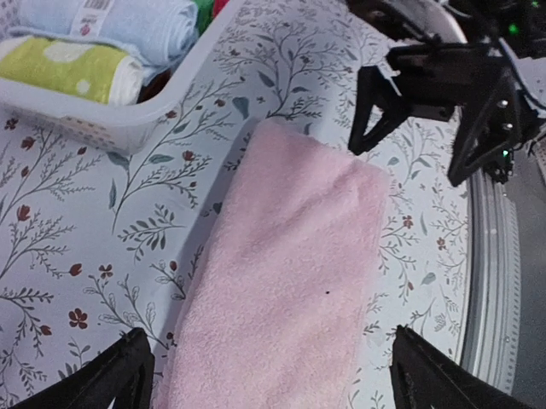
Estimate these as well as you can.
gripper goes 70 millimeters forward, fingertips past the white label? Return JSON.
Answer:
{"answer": false}
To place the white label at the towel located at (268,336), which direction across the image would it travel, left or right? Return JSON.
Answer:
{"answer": "right"}
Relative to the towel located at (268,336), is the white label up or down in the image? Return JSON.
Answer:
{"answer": "up"}
